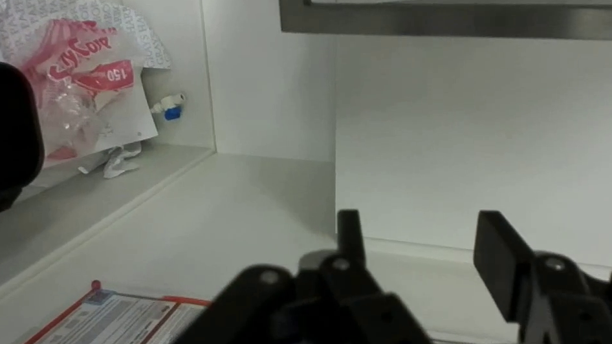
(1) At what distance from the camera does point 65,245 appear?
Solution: Estimated at 23.5 inches.
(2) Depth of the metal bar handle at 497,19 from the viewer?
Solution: About 7.5 inches.
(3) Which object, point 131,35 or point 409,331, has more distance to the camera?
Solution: Probably point 131,35.
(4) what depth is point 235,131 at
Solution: Estimated at 36.2 inches.
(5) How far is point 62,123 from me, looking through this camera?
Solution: Maybe 23.7 inches.
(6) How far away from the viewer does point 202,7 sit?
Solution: 33.5 inches from the camera.
